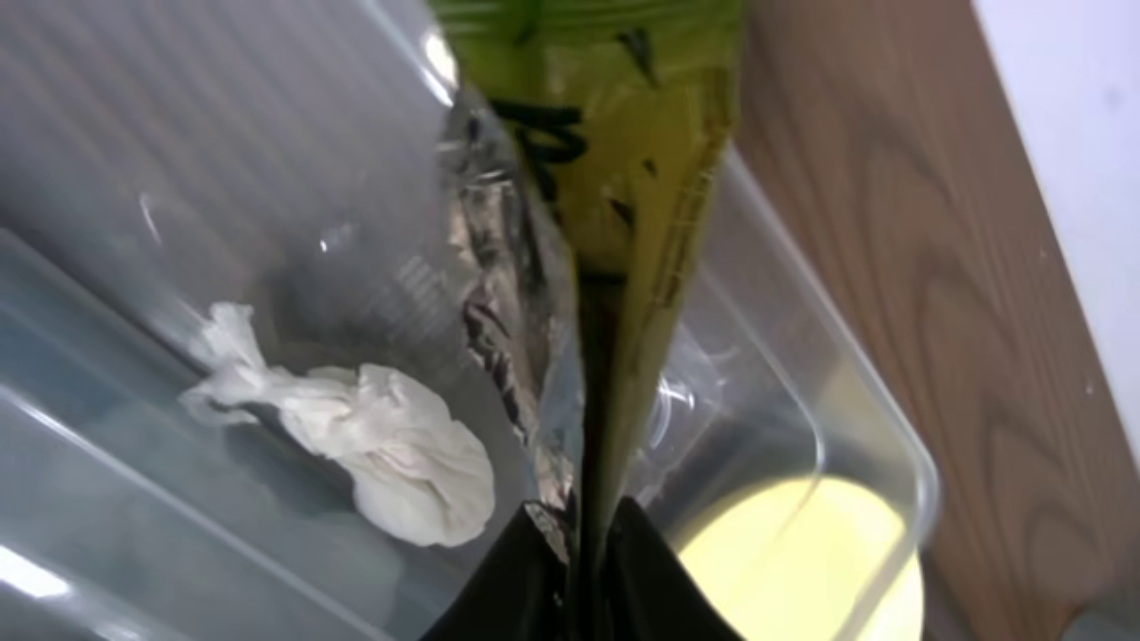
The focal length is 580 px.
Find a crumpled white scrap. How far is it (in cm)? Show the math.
Position in the image: (383, 453)
Opposite edges: (202, 335), (493, 512)
Apparent span = √((493 − 202)² + (512 − 335)²) = 341 px
True span ≈ 10.1 cm
Distance = focal length × true span / apparent span = 580 × 10.1 / 341 = 17.2 cm
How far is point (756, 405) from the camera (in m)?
0.262
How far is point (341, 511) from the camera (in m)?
0.194
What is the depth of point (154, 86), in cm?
16.0
